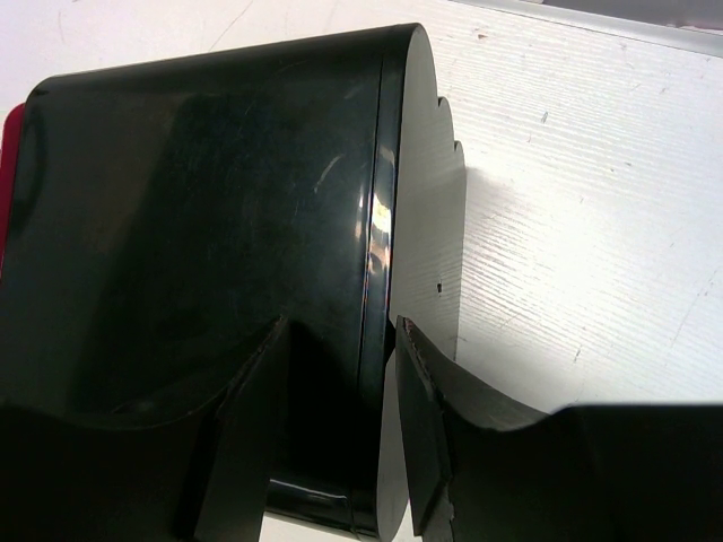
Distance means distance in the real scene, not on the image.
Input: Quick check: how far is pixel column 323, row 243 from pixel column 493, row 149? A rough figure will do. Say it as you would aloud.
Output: twenty-one centimetres
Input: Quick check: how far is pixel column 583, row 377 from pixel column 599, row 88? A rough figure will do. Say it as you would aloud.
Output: nineteen centimetres
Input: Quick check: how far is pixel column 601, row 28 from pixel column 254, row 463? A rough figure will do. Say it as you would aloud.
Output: thirty-five centimetres
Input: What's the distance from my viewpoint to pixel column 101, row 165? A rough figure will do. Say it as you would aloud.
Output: nineteen centimetres
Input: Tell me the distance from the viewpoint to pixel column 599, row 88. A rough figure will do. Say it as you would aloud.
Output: twenty-nine centimetres
